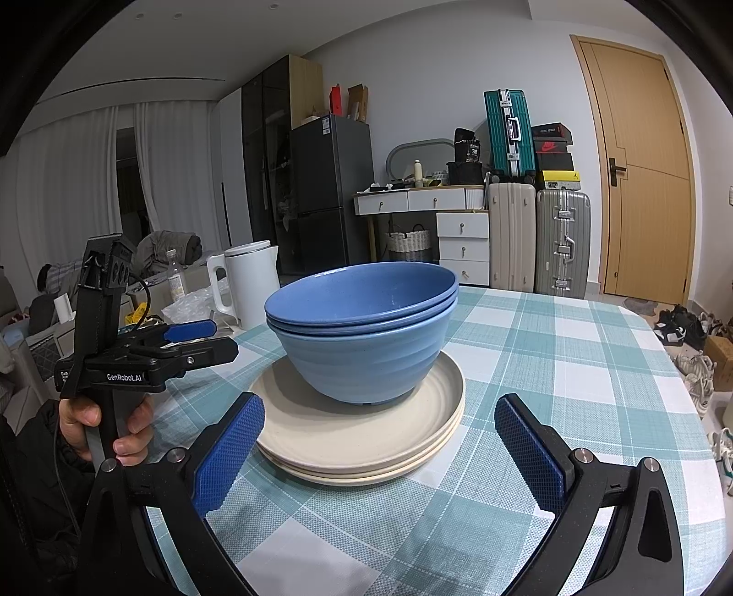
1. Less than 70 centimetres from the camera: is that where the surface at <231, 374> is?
Yes.
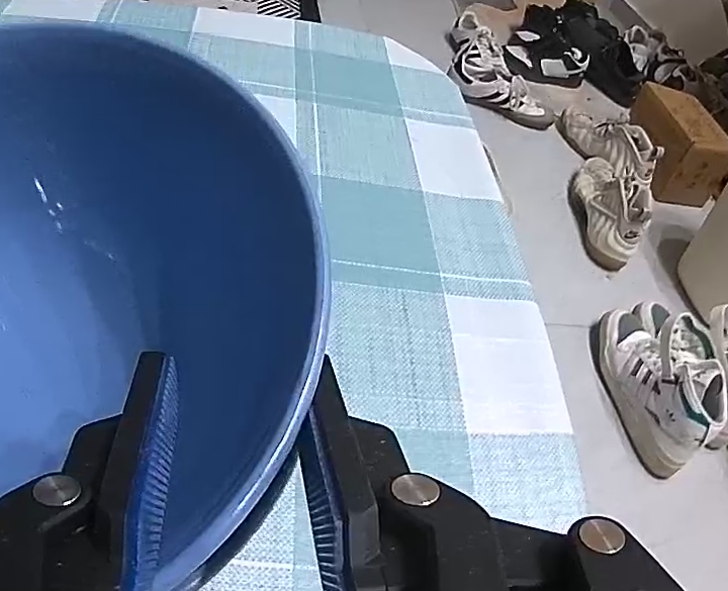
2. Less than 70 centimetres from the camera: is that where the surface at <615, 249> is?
No.
